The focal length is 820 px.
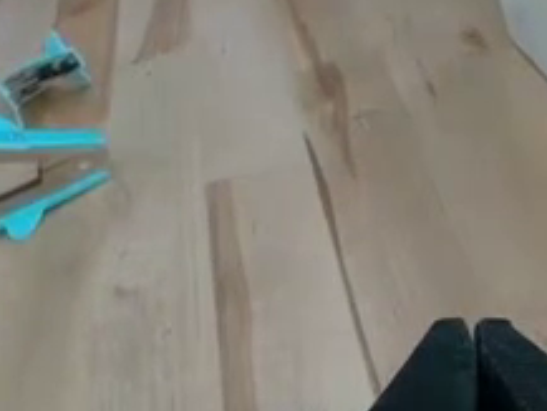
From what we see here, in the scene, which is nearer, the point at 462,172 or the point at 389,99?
the point at 462,172

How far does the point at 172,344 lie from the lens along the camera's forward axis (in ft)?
0.91

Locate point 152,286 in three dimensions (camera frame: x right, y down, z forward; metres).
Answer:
(-0.042, 0.029, 0.302)

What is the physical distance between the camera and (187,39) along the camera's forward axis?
44.9cm

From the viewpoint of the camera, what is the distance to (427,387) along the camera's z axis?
3.20 inches

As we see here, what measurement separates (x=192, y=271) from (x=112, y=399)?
0.06 m

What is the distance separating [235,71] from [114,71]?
0.249 ft

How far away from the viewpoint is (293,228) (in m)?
0.30

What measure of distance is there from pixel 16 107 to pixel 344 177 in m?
0.20

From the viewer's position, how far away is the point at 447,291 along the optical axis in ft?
0.83

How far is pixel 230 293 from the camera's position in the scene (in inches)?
11.27

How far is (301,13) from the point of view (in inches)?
17.00

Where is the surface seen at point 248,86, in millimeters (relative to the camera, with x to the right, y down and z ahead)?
(-10, -55, 391)

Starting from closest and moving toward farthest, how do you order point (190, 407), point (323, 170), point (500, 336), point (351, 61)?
point (500, 336) → point (190, 407) → point (323, 170) → point (351, 61)

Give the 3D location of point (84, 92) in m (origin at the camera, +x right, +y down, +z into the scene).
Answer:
(-0.093, -0.057, 0.440)

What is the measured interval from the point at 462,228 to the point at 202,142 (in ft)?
0.45

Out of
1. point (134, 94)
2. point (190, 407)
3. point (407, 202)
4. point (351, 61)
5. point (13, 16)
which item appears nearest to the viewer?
point (190, 407)

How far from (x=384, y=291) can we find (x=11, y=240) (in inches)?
6.67

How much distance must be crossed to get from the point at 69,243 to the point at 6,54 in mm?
211

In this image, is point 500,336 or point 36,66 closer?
point 500,336

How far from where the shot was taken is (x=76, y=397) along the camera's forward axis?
273 millimetres

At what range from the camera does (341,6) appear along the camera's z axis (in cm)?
42.3

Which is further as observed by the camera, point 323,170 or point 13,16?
point 13,16
